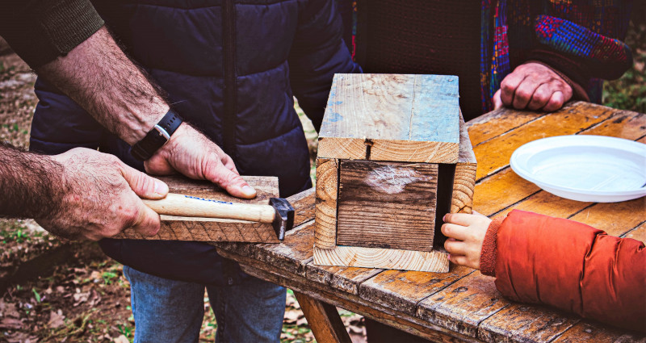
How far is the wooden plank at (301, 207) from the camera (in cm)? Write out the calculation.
Edge pixels: (300, 192), (308, 221)
Physical size ~ 9.3 cm
Size in pixels = sqrt((308 - 300)**2 + (221 - 192)**2) = 30 px
Focal length ~ 580 px
Depth = focal length * physical size / size in pixels = 580 * 9.3 / 30 = 179.8 cm
